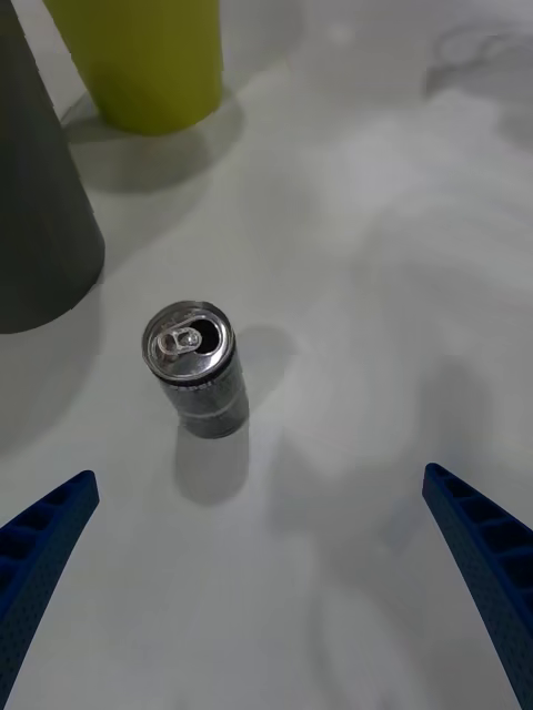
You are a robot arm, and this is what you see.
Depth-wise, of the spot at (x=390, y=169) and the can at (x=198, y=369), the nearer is the can at (x=198, y=369).
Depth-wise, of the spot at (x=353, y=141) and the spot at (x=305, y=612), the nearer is the spot at (x=305, y=612).
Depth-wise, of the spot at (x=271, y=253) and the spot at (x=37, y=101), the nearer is the spot at (x=37, y=101).
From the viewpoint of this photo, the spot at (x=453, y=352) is 35.1 centimeters away.
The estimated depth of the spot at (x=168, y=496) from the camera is 30.8 centimeters.
